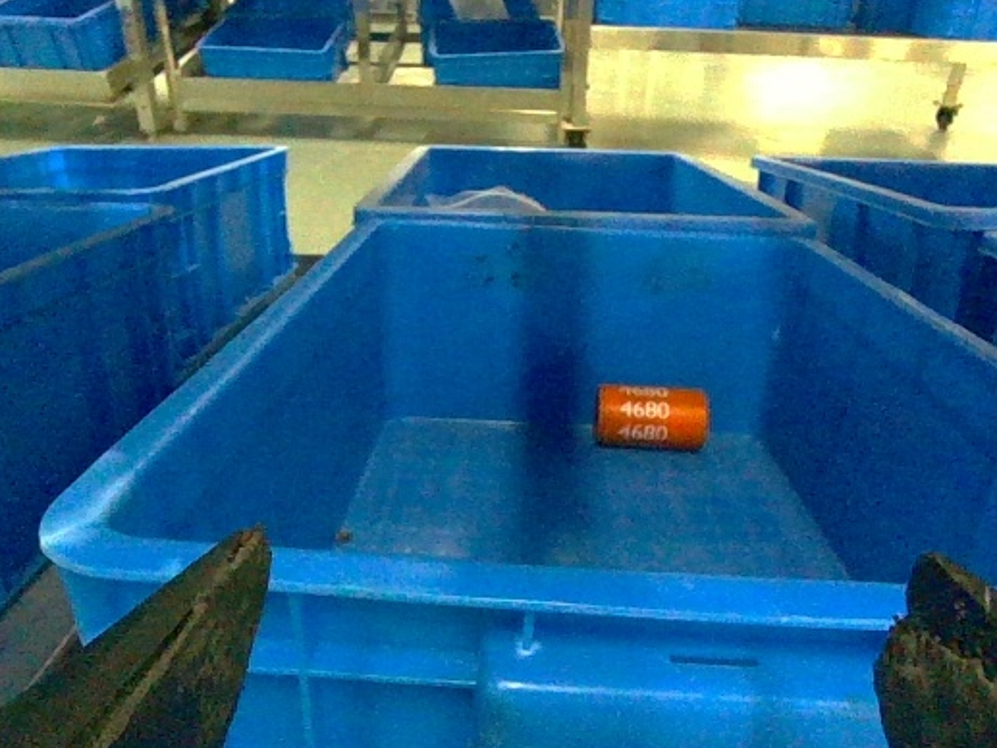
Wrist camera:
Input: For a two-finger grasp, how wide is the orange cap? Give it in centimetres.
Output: 4.5 cm
